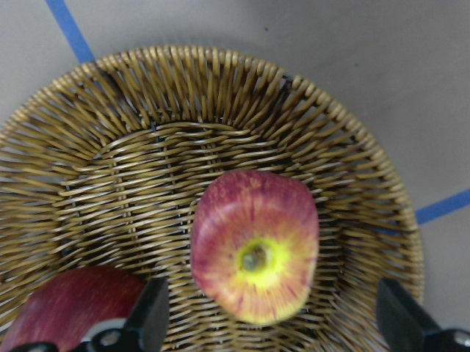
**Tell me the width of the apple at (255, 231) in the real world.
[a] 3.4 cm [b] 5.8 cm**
b

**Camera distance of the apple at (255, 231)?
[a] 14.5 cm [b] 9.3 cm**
a

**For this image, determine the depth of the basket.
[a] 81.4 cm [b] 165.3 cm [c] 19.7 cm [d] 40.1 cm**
c

